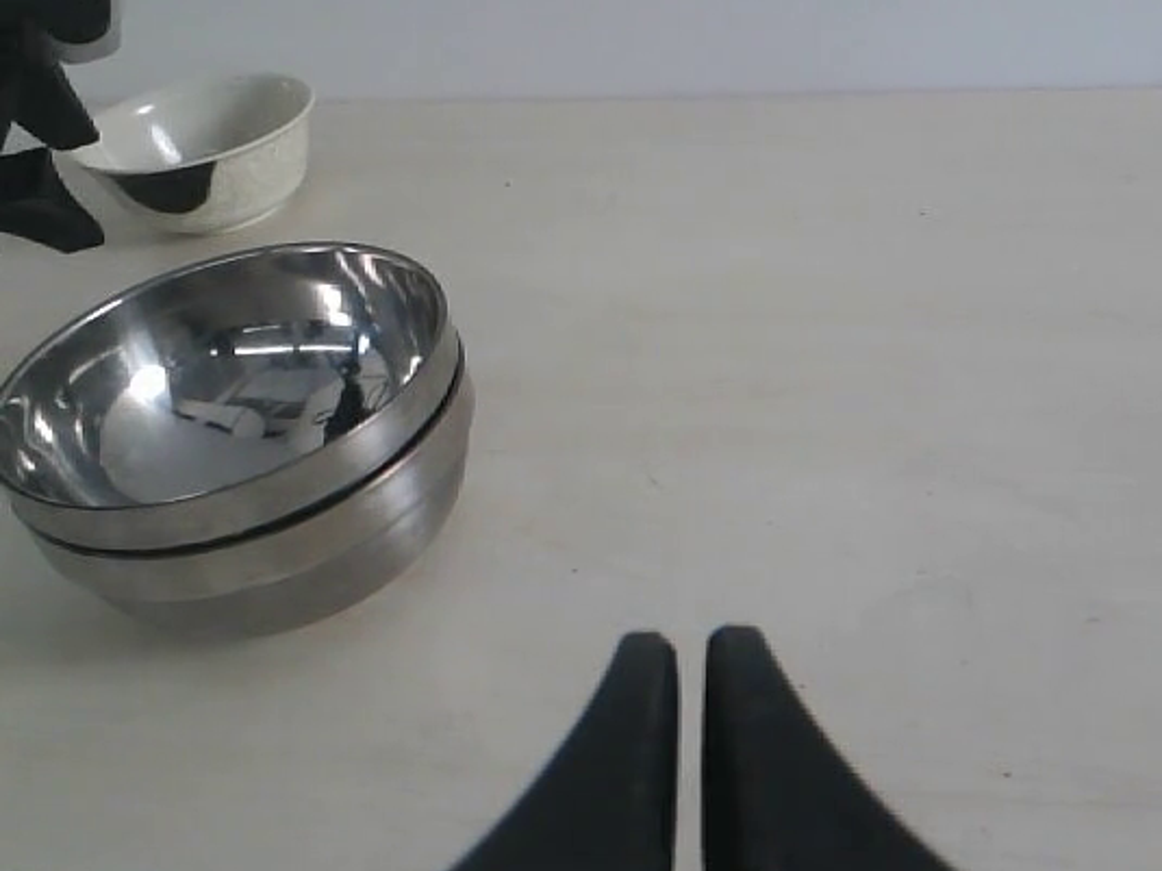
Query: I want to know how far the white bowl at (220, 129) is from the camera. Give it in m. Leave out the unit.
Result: 0.59
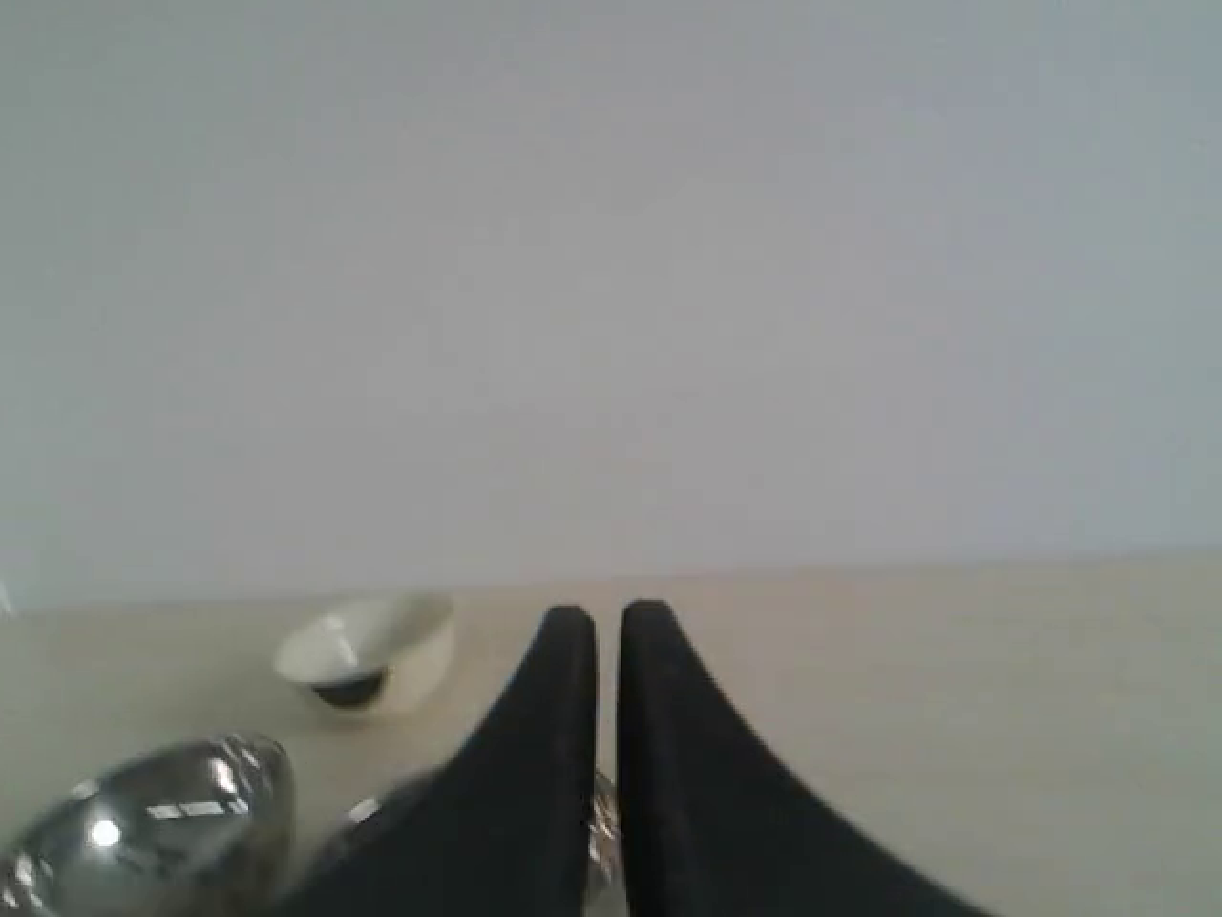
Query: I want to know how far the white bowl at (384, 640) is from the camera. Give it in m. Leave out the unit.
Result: 0.68
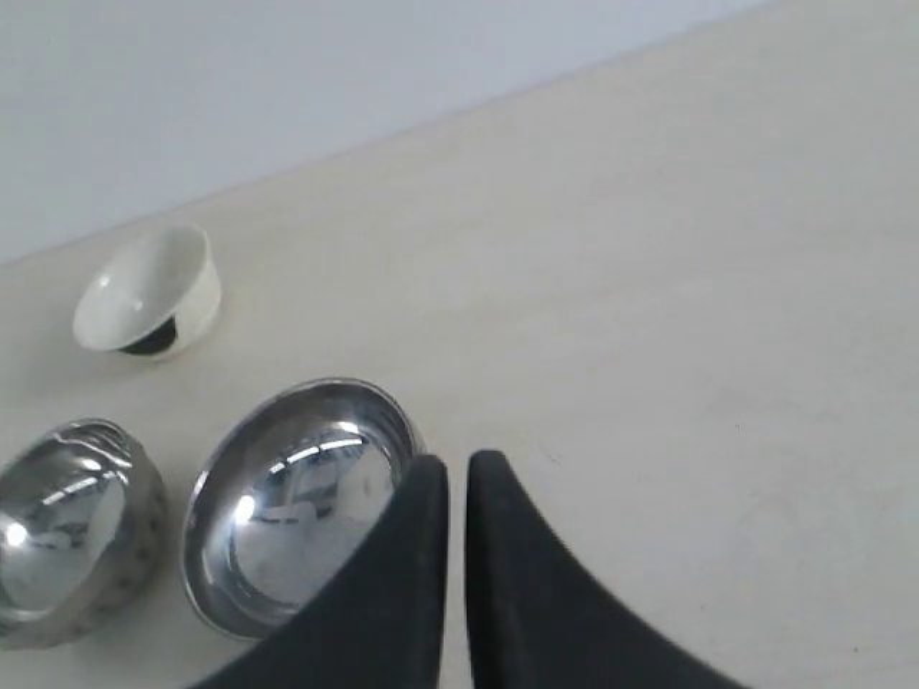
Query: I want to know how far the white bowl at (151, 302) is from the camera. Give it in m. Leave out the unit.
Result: 0.60
